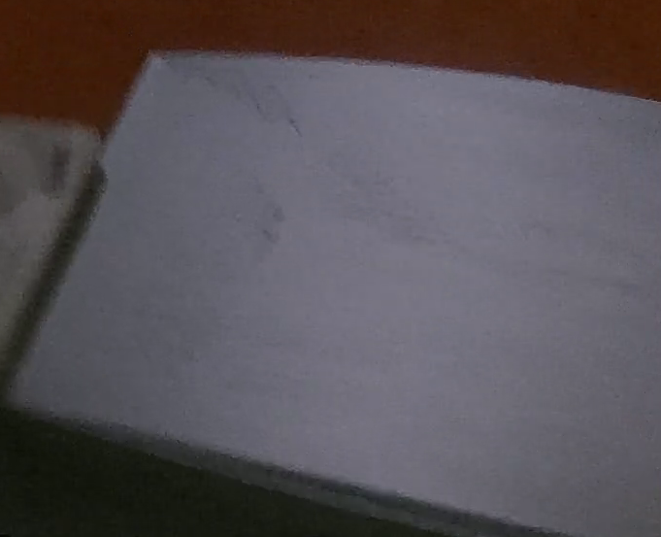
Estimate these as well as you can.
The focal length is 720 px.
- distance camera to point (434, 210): 34.6 centimeters
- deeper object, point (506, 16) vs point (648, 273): point (506, 16)
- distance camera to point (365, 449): 29.3 centimeters
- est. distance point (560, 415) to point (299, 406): 11.3 centimeters
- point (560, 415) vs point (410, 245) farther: point (410, 245)
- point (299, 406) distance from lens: 30.7 centimeters
